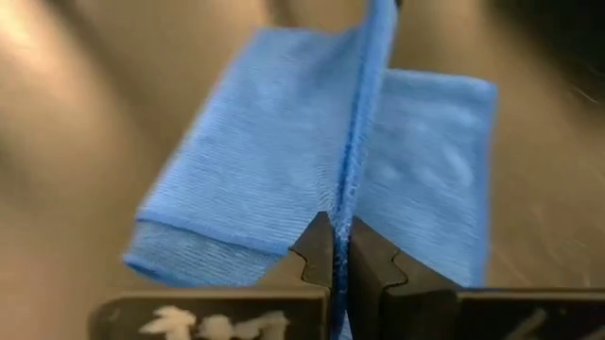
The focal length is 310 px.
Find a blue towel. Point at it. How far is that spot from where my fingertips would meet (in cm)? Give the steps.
Where the fingertips would meet: at (333, 224), depth: about 10.9 cm
Blue towel: at (319, 124), depth: about 18.1 cm
Forward = object depth - fingertip depth = 18.1 - 10.9 = 7.2 cm
Right of the fingertips: about -0.1 cm
Down from the fingertips: about -4.7 cm
Total distance = sqrt(forward^2 + right^2 + down^2) = sqrt(7.2^2 + (-0.1)^2 + (-4.7)^2) = 8.6 cm
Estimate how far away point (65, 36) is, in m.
0.269
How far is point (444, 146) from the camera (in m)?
0.165
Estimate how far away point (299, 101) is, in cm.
19.2
